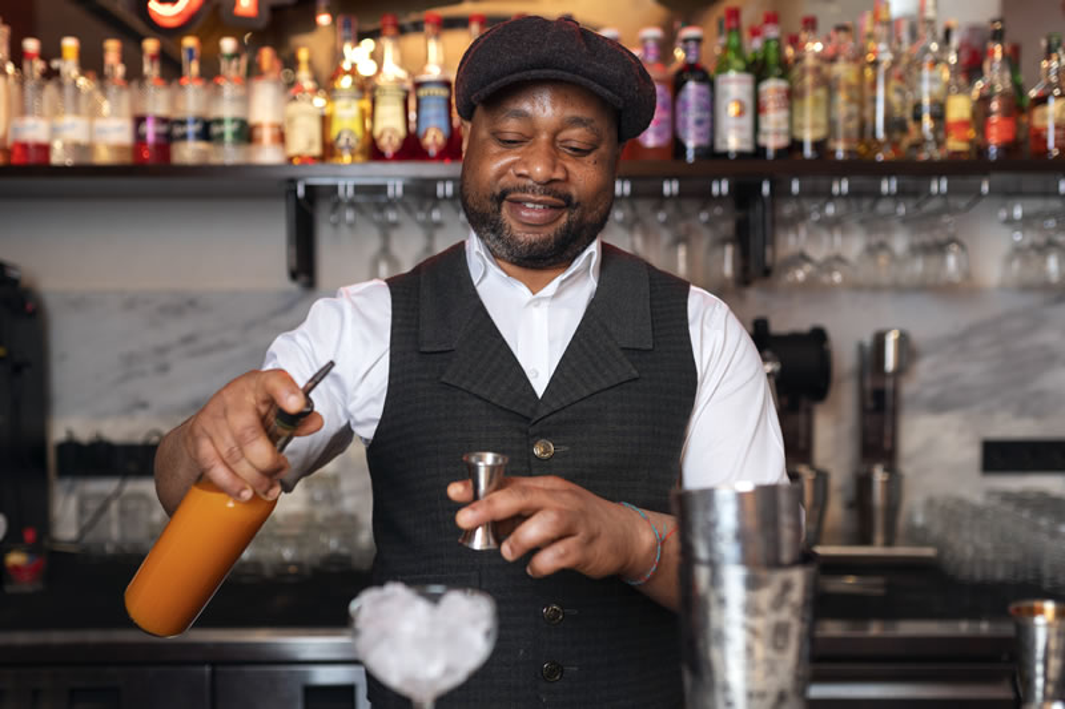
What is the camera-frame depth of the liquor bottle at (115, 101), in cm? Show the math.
Edge pixels: (113, 38), (112, 164)
Physical span across the view ≈ 28.2 cm
Span in the image = √((113 − 112)² + (164 − 38)²) = 126 px
Focal length ≈ 1060 px
Distance from the camera = focal length × physical span / span in the image = 1060 × 28.2 / 126 = 237.2 cm
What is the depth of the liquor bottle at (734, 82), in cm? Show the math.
Edge pixels: (734, 6), (734, 158)
Physical span across the view ≈ 33.9 cm
Span in the image = 158 − 6 = 152 px
Distance from the camera = focal length × physical span / span in the image = 1060 × 33.9 / 152 = 236.4 cm
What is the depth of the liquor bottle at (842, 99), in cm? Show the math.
Edge pixels: (846, 23), (843, 159)
Physical span across the view ≈ 30.6 cm
Span in the image = √((846 − 843)² + (159 − 23)²) = 136 px
Distance from the camera = focal length × physical span / span in the image = 1060 × 30.6 / 136 = 238.5 cm
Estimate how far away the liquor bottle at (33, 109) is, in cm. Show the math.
Edge pixels: (30, 37), (29, 164)
Physical span across the view ≈ 28.3 cm
Span in the image = √((30 − 29)² + (164 − 37)²) = 127 px
Distance from the camera = focal length × physical span / span in the image = 1060 × 28.3 / 127 = 236.2 cm
